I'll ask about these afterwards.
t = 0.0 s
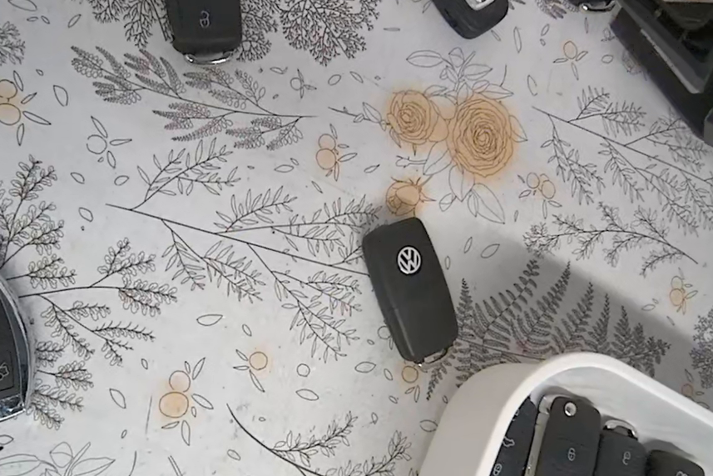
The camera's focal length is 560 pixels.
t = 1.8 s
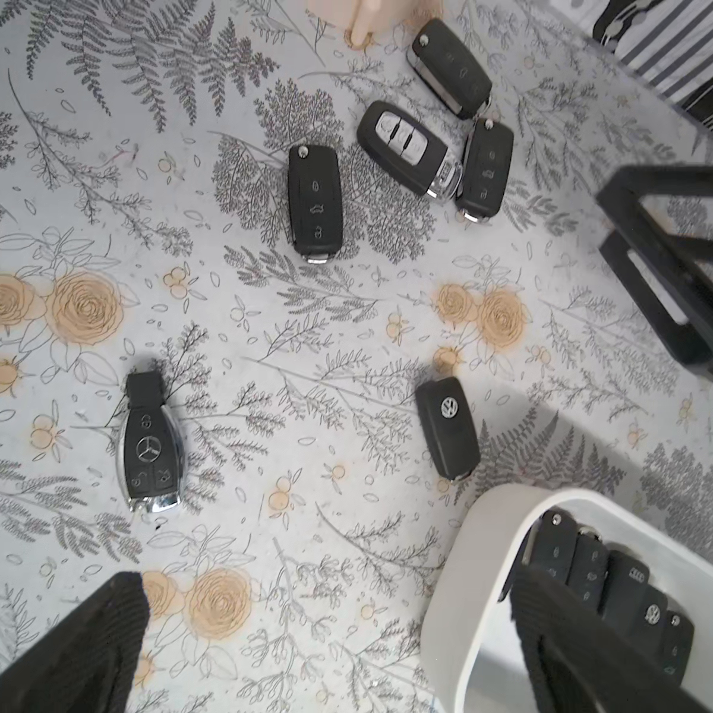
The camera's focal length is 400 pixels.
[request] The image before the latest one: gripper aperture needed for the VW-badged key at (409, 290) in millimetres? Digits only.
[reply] 35
